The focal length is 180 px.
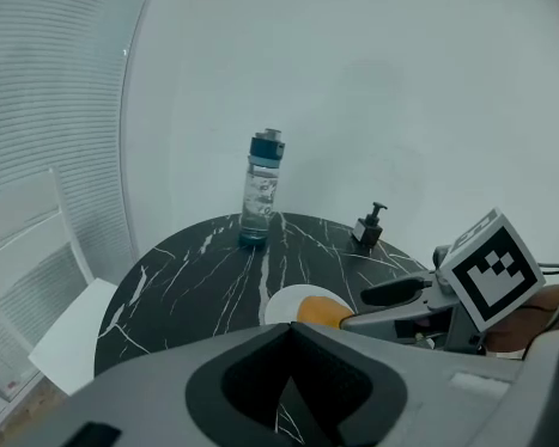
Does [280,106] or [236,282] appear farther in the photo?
[280,106]

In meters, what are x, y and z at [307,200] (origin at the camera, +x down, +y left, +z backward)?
(-0.102, -0.119, -0.774)

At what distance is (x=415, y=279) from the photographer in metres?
0.186

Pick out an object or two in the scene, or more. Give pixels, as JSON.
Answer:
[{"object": "food", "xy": [322, 312]}]

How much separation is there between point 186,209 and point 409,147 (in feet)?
3.780

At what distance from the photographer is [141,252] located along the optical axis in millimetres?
1023

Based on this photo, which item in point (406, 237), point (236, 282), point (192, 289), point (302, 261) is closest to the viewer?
point (192, 289)

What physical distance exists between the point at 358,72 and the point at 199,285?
849 mm

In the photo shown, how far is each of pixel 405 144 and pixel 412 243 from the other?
42.4 centimetres

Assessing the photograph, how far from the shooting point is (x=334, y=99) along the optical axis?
1.979ft

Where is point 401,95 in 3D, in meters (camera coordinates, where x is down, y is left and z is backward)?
(-0.492, -0.449, -0.512)

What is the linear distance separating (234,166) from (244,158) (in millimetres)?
69

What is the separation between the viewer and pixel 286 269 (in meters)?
0.382

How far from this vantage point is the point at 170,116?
79.5 cm

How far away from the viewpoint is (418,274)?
0.194m

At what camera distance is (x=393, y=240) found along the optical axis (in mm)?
703

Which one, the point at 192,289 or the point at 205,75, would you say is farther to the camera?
the point at 205,75

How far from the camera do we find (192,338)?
20.6 centimetres
